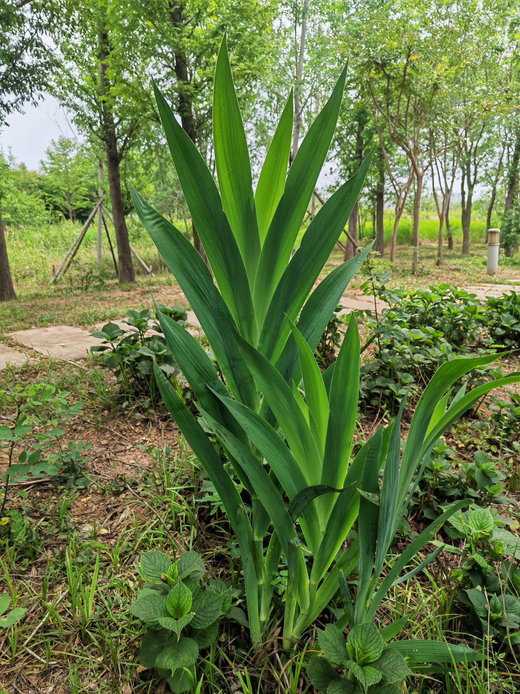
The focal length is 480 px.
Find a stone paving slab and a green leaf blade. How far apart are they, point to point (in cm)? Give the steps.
Stone paving slab: at (57, 341), depth ≈ 267.0 cm
Green leaf blade: at (234, 164), depth ≈ 81.0 cm
Difference across the image ≈ 110.6 cm
Depth difference = 267.0 - 81.0 = 186.0 cm
Total distance = √(difference across the image² + depth difference²) = √(110.6² + 186.0²) = 216.4 cm
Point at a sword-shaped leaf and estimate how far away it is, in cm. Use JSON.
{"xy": [209, 220], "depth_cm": 80.2}
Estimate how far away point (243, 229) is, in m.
0.828
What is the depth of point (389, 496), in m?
0.770
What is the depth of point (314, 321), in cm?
86.9
